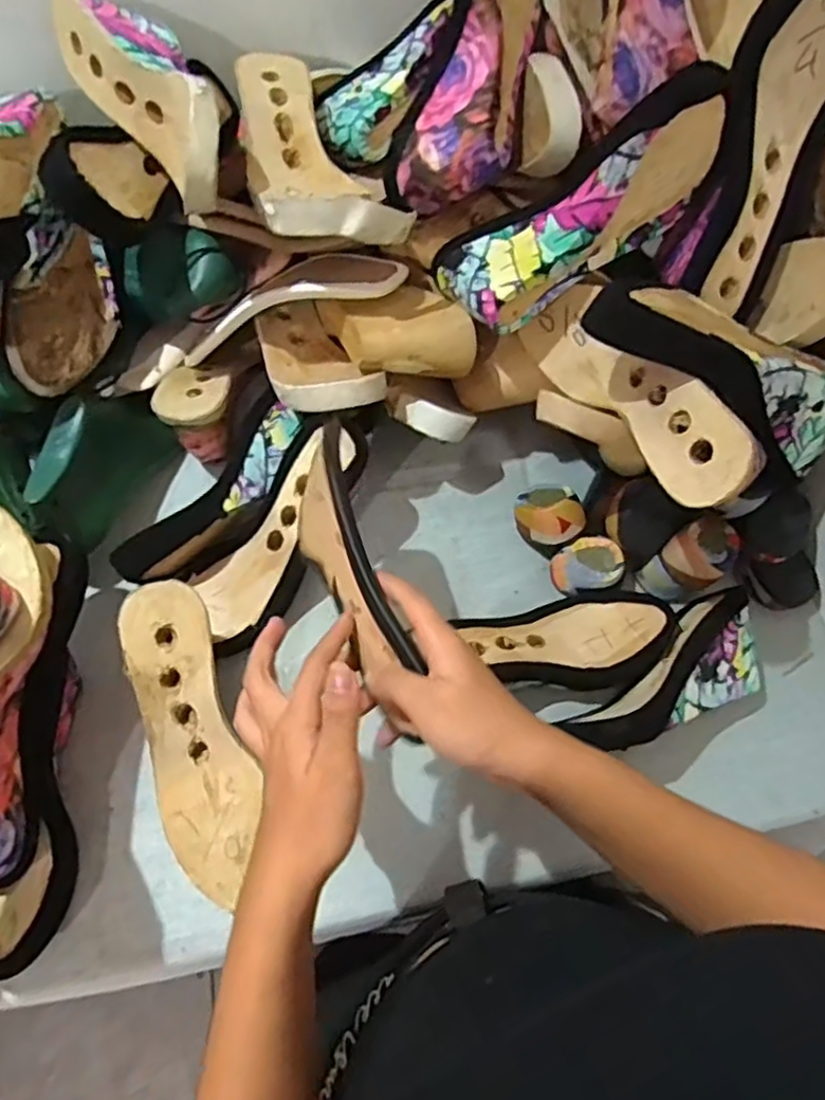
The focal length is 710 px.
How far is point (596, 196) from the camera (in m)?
0.48
